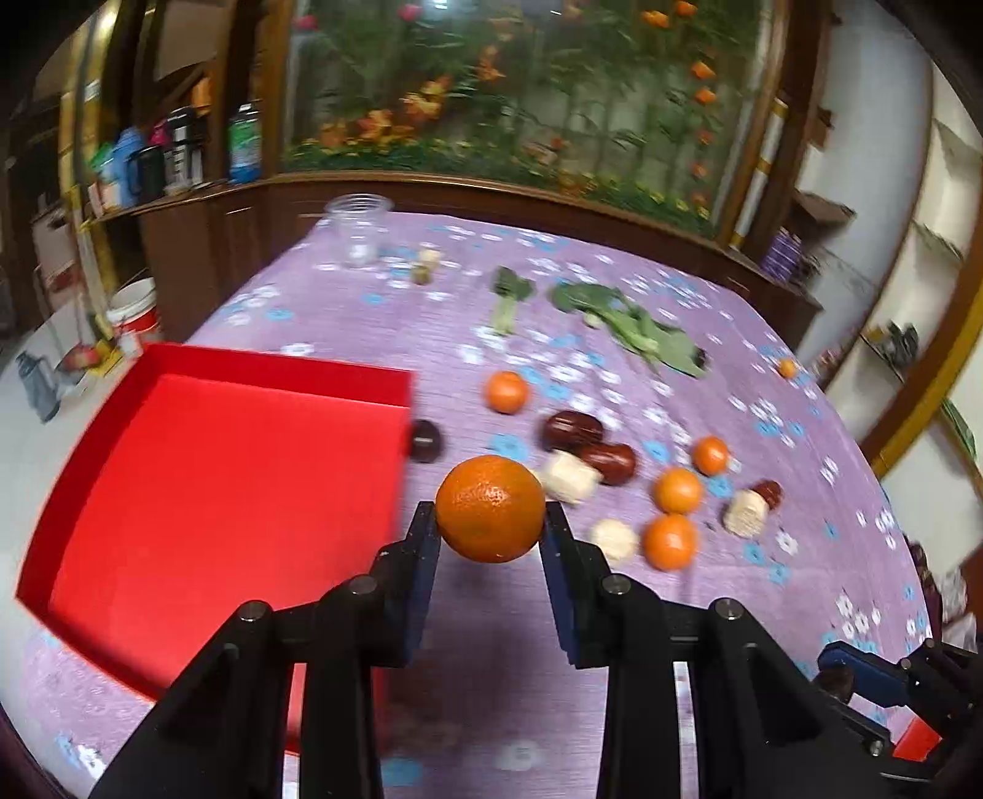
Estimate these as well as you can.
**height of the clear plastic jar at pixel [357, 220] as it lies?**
Its top is 8.0 cm up.

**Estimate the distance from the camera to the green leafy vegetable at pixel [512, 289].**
Roughly 43.1 cm from the viewpoint.

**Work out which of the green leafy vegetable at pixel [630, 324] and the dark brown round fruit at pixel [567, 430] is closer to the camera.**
The dark brown round fruit is the nearer one.

